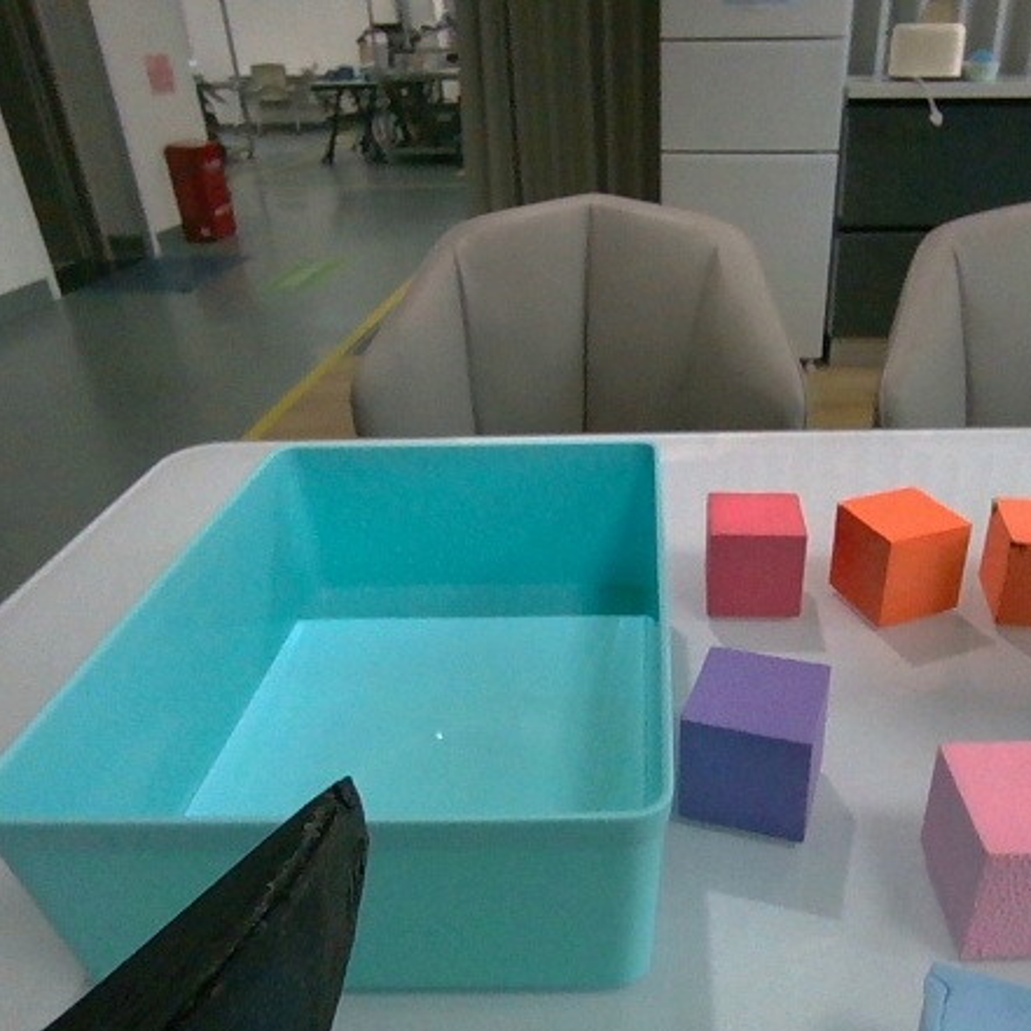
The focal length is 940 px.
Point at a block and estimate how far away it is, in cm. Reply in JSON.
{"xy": [1022, 828], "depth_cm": 34.5}
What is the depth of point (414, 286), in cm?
102.7
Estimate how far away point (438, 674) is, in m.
0.542
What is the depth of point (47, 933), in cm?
38.8
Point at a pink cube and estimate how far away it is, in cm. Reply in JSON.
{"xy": [758, 531], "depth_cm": 56.1}
